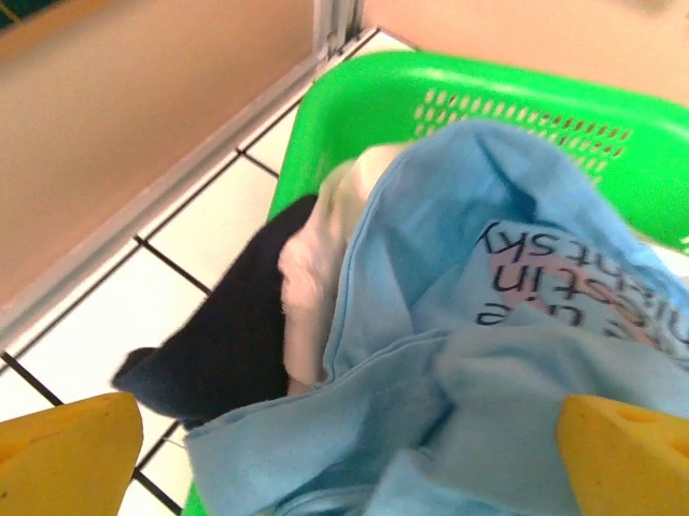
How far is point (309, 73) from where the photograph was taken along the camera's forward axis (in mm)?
386

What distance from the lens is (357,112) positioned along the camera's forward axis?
0.249 m

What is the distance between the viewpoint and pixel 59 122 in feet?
0.818

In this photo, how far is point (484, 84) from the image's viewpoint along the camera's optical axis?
23.9 centimetres

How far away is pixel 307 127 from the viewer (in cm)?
22.1

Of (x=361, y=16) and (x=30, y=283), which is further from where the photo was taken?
(x=361, y=16)

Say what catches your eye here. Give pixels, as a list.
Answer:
- navy t-shirt (226, 339)
- white t-shirt (323, 269)
- light blue t-shirt (484, 355)

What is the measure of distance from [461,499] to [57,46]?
28.4 centimetres

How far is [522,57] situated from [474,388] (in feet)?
1.158

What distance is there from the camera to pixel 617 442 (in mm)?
75

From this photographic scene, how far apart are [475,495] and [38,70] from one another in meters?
0.281

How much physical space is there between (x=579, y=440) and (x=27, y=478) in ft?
0.324

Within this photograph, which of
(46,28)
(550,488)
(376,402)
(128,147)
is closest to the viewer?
(550,488)

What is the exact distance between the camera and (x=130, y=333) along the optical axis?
257 mm

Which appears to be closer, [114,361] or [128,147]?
[114,361]

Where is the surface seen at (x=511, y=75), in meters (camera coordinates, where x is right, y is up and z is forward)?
(0.096, 0.105, 0.240)

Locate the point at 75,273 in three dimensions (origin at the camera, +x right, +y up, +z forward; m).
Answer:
(-0.171, -0.008, 0.271)

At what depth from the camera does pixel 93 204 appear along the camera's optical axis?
0.288m
